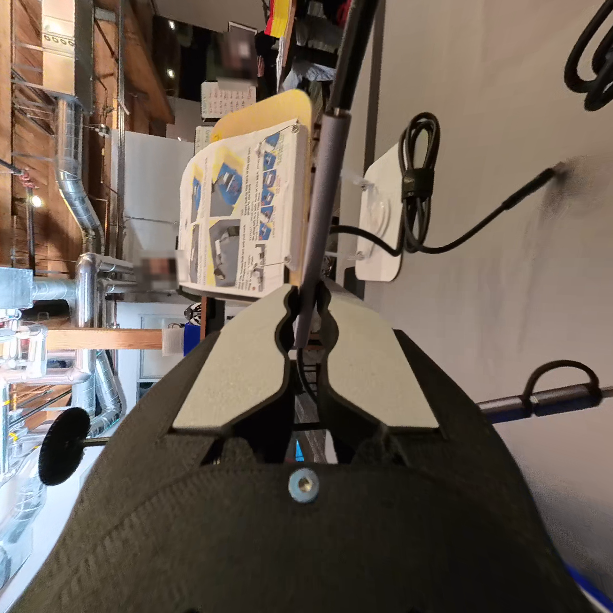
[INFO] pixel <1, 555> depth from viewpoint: 212 cm.
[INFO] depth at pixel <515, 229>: 23 cm.
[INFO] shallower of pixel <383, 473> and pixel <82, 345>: Pixel <383, 473>.
